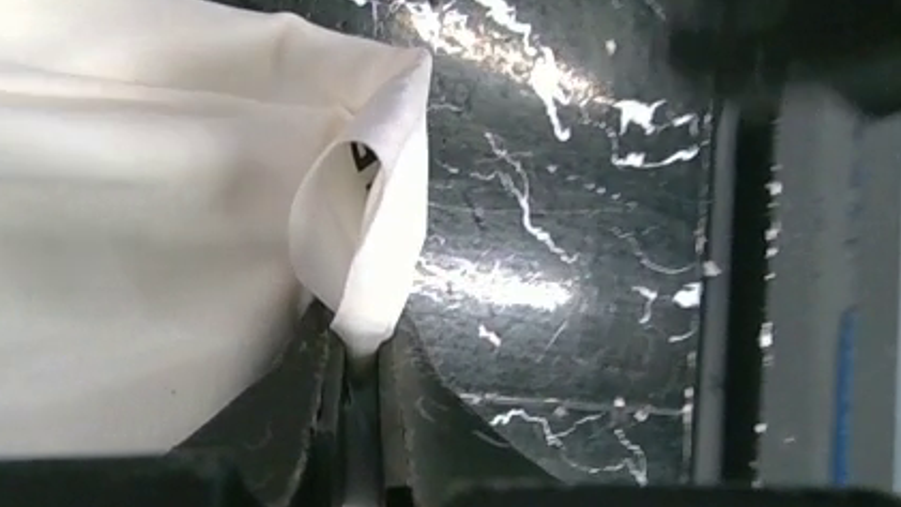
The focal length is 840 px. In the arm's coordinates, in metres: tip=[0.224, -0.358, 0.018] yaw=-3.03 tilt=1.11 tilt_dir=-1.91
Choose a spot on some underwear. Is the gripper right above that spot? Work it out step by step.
Underwear: at (13, 262)
Where the gripper would land: (340, 332)
Gap right in the image ≈ -0.060 m
Gap up in the image ≈ 0.012 m
Image right, in the arm's axes = (cos(yaw), sin(yaw)) = (cos(-3.03), sin(-3.03)) = (-0.994, -0.111)
Image up, in the arm's axes = (-sin(yaw), cos(yaw)) = (0.111, -0.994)
Move = gap right × image right + gap up × image up = -0.060 × (-0.994, -0.111) + 0.012 × (0.111, -0.994) = (0.061, -0.005) m
New position = tip + move = (0.224, -0.358) + (0.061, -0.005) = (0.285, -0.363) m
Distance to move = √(0.061² + (-0.005)²) = 0.061 m
Lined up (within 0.02 m)? 0.061 ≥ 0.02, so no
